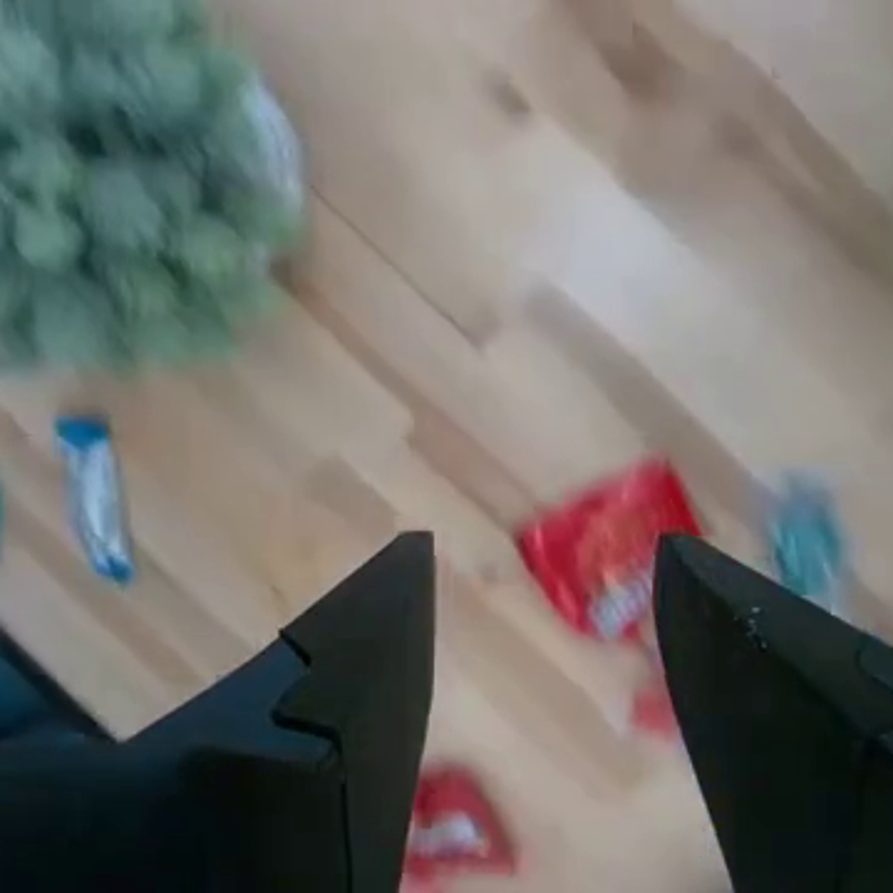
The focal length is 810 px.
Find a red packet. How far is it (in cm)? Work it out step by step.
Pixel: (589, 544)
Opposite edges: (552, 598), (694, 517)
Apparent size = √((694 − 552)² + (598 − 517)²) = 163 px
Physical size ≈ 7.3 cm
Depth = focal length × physical size / apparent size = 810 × 7.3 / 163 = 36.3 cm
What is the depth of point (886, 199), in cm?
27.2
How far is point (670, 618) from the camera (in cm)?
9.8
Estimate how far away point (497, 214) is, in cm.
31.7
